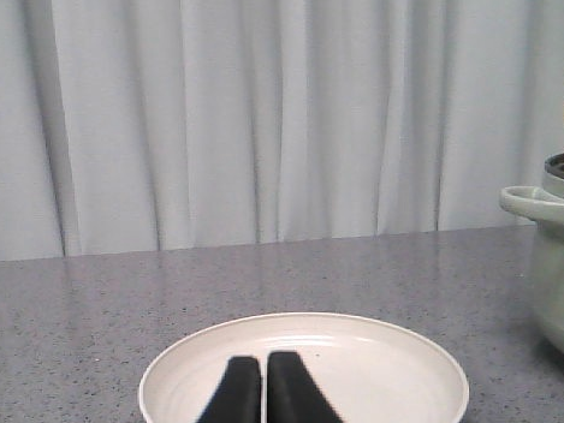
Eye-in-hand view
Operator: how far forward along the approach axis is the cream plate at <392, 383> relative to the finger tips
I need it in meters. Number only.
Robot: 0.226
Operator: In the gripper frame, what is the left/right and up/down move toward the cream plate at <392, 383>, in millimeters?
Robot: right: 89; down: 155
